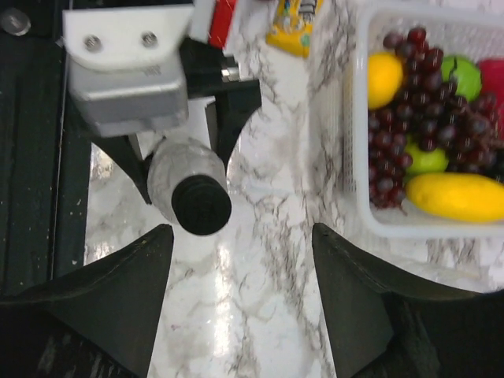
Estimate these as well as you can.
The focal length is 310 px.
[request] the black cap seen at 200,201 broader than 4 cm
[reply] No
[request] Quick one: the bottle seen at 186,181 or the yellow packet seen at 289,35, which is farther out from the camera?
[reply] Seen from the camera, of the yellow packet seen at 289,35 and the bottle seen at 186,181 the further one is the yellow packet.
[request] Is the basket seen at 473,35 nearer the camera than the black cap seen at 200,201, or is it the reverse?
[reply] The nearer to the camera, of the basket seen at 473,35 and the black cap seen at 200,201, is the black cap.
